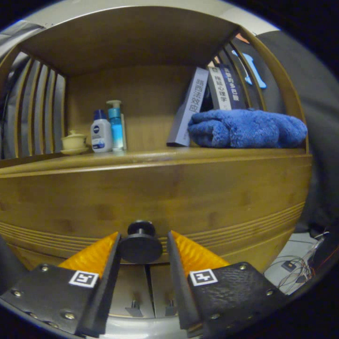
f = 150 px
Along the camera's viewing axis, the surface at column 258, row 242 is 16.9 cm out.
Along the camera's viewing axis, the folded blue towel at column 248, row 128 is 15.8 cm out.
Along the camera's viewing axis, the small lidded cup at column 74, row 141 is 36.1 cm out.
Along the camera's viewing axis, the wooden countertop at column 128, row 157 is 14.0 cm out.
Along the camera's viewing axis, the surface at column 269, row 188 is 15.7 cm out.
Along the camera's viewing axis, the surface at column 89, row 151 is 42.4 cm out.
